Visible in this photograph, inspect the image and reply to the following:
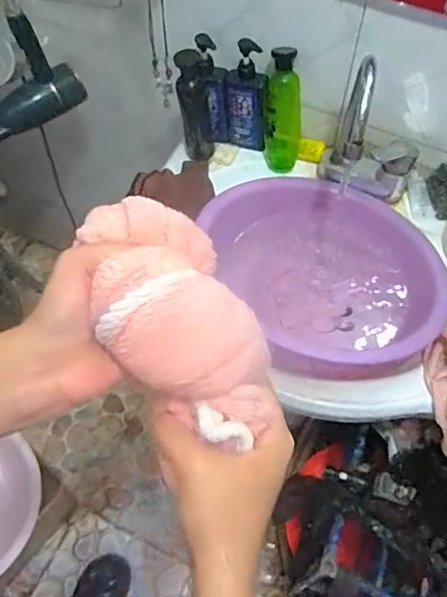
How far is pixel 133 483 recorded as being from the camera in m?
1.45

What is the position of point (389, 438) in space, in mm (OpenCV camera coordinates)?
(263, 217, 873)

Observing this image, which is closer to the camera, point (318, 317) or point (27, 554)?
point (318, 317)

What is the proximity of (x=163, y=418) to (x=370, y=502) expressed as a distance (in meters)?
0.57

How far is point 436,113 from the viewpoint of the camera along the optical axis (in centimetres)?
76.8

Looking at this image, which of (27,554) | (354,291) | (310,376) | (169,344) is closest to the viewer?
(169,344)

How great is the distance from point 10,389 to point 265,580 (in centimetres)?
122.4

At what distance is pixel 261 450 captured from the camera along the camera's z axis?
0.32 metres

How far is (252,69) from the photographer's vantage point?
32.04 inches

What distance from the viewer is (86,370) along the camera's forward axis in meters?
0.31

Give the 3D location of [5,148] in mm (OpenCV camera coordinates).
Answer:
(-452, -317, 1128)

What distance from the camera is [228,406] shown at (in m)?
0.31

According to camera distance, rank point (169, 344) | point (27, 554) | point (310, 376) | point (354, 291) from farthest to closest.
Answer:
point (27, 554) > point (354, 291) > point (310, 376) > point (169, 344)

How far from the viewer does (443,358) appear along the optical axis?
71.5cm

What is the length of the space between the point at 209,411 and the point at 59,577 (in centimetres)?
123.8

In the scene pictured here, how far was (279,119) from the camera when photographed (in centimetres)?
86.3

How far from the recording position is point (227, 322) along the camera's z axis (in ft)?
0.93

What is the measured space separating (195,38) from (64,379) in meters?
0.66

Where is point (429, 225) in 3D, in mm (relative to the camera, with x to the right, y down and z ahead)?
(325, -118, 839)

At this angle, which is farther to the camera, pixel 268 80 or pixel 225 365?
pixel 268 80

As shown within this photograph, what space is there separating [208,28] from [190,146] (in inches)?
7.62

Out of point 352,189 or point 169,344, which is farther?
point 352,189

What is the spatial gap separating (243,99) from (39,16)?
1.410 ft
